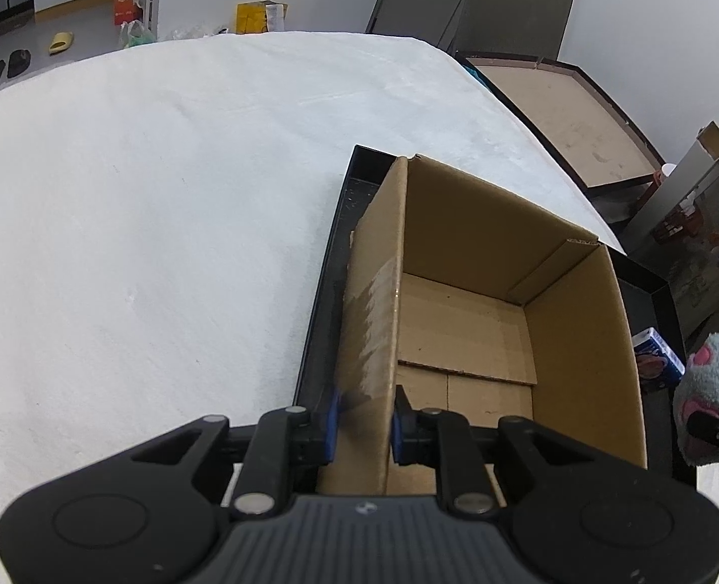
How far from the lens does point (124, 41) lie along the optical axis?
890mm

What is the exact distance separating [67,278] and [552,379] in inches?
13.69

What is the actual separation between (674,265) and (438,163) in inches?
31.94

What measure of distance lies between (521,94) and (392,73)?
0.927 feet

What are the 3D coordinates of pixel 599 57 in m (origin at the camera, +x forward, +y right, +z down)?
(0.669, 0.611, -0.609)

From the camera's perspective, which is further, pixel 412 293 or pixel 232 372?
pixel 412 293

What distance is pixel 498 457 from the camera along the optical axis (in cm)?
8.8

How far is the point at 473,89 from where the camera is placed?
50.4cm

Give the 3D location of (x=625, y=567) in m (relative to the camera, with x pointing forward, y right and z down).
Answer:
(0.034, 0.041, 0.042)

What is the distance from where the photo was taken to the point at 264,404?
0.206 metres

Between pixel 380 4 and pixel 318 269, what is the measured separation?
1.603 metres

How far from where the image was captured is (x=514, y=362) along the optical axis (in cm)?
24.8

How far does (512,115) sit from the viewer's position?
0.490 m

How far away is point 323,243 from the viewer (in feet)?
0.921

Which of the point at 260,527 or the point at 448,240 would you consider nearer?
the point at 260,527

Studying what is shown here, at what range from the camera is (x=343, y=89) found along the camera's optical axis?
41.1 cm

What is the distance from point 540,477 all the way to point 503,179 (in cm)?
39.8

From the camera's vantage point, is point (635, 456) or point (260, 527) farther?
point (635, 456)

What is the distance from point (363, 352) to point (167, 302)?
14.6 cm

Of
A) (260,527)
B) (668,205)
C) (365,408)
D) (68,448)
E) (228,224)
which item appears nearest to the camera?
(260,527)

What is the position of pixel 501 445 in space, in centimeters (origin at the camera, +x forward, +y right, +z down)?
(8.6, 3.7, 4.0)

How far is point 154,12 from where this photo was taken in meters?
0.943

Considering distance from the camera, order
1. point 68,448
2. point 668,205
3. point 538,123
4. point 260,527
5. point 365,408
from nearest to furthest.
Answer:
point 260,527 < point 365,408 < point 68,448 < point 668,205 < point 538,123
